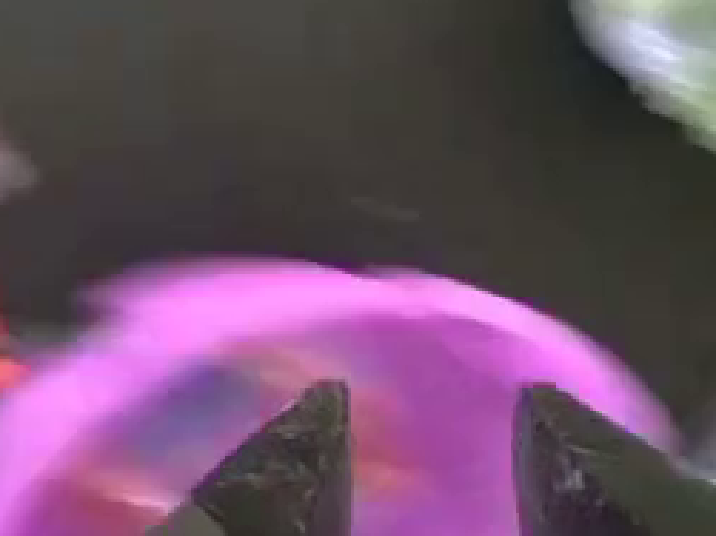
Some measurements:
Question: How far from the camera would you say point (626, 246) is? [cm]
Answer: Maybe 36.9cm.

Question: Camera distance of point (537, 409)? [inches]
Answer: About 3.8in.

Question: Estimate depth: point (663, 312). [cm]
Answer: It's roughly 38.0cm from the lens.

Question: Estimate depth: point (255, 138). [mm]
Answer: Point (255, 138) sits about 311mm away.

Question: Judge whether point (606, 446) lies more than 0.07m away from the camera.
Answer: Yes

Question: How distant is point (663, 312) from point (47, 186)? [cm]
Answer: It's about 24.4cm.

